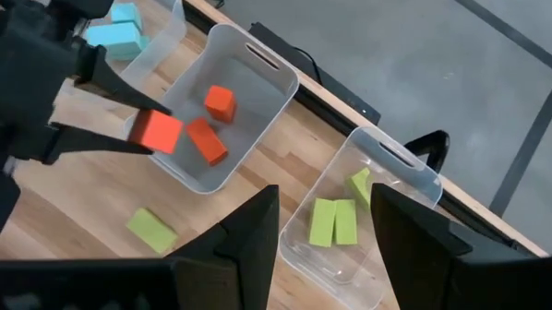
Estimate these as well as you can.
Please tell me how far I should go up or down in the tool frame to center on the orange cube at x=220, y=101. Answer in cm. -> down: 2.9
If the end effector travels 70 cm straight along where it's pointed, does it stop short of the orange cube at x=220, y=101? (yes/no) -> no
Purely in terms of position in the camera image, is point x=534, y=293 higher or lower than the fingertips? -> lower
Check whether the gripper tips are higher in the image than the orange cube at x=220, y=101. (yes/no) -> no
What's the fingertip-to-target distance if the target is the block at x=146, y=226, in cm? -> 37.9
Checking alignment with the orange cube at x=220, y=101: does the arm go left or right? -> left
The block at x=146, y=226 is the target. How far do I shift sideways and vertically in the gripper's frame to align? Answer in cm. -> left: 22.1, down: 19.0
